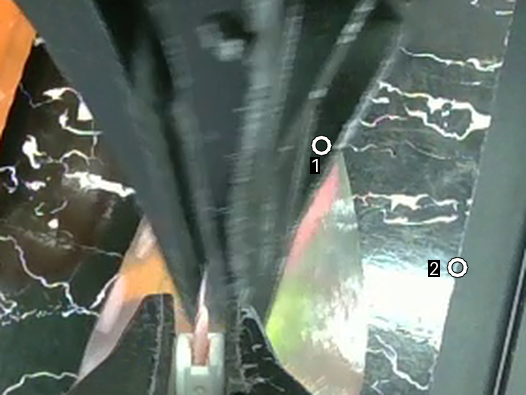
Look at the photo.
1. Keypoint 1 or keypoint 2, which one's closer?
keypoint 1
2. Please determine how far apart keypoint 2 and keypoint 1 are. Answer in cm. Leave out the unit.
31
